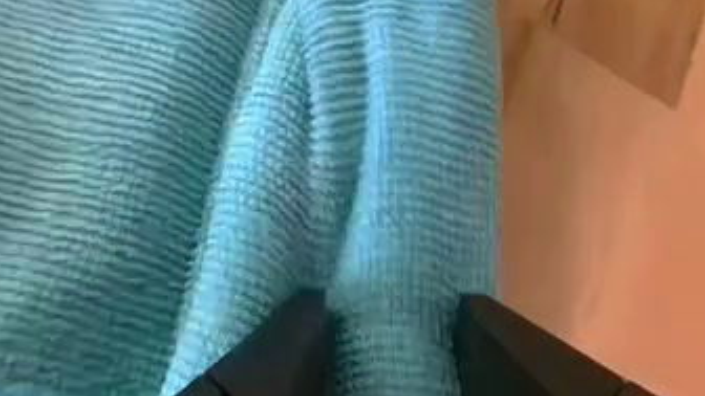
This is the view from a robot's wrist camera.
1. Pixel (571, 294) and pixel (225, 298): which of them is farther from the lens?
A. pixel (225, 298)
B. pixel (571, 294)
B. pixel (571, 294)
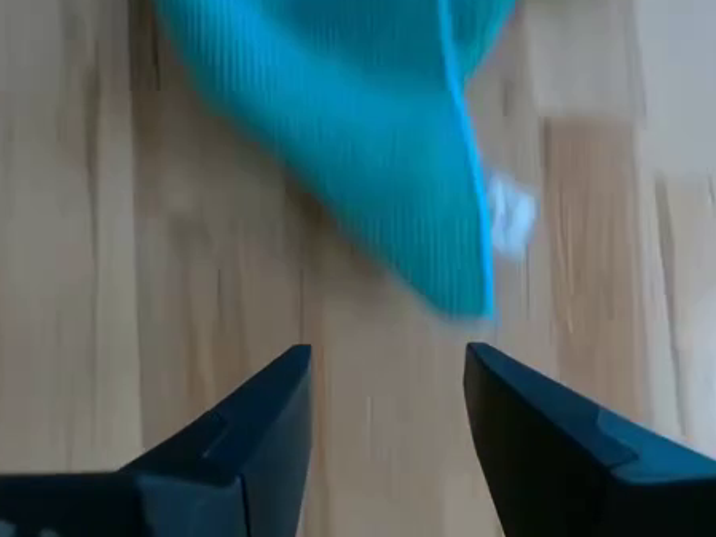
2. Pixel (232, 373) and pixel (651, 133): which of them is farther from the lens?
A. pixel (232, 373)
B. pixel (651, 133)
B. pixel (651, 133)
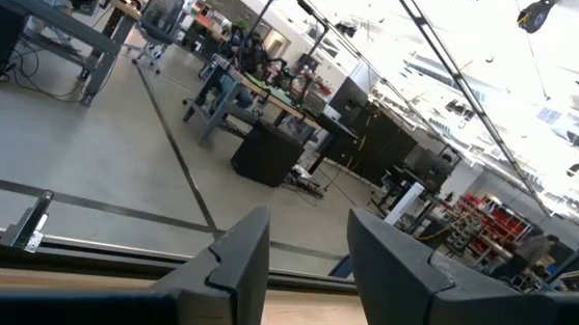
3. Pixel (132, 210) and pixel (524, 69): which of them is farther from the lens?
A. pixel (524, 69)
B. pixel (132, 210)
A. pixel (524, 69)
